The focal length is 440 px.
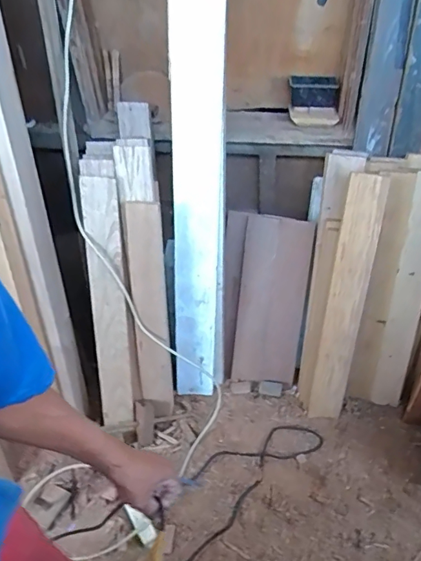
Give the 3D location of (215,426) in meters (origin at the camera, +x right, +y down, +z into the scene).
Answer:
(0.018, 0.492, 1.423)

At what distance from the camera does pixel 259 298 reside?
4.930ft

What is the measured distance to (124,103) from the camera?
1.337 meters

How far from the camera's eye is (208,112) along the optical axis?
1167 millimetres

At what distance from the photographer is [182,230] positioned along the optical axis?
53.09 inches

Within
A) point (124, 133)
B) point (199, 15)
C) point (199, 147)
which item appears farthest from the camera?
point (124, 133)

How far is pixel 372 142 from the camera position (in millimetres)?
1293

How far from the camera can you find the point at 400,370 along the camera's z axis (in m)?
1.402

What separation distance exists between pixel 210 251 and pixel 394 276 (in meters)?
0.557

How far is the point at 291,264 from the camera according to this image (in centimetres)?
142.5

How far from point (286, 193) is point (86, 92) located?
0.664 m

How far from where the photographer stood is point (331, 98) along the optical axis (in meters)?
1.282

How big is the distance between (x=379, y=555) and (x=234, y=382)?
72.3 cm

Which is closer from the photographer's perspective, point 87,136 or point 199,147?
point 199,147

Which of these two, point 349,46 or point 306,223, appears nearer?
point 349,46

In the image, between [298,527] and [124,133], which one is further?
[124,133]

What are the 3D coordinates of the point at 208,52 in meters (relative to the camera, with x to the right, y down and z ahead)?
(0.005, -0.512, 1.109)

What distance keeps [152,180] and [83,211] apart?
0.196m

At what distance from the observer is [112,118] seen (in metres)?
1.396

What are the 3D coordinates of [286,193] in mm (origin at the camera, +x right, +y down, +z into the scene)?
(269, -291, 1557)

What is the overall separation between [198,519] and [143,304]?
63.8 centimetres

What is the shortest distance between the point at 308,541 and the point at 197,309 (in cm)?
76.7

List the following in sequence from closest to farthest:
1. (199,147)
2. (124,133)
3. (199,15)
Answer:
(199,15)
(199,147)
(124,133)
